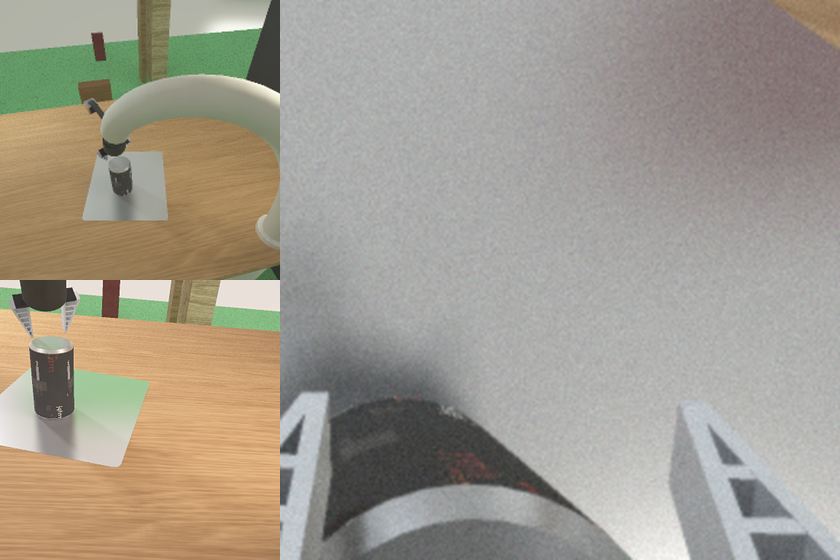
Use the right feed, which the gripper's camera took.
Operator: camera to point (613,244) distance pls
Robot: about 292 mm
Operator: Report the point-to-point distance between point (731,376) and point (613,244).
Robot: about 47 mm
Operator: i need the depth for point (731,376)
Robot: about 299 mm
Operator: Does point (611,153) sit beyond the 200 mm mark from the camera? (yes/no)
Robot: yes
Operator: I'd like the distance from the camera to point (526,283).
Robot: about 286 mm
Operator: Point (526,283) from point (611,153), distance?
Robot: about 41 mm
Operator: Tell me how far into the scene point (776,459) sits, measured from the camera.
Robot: about 302 mm
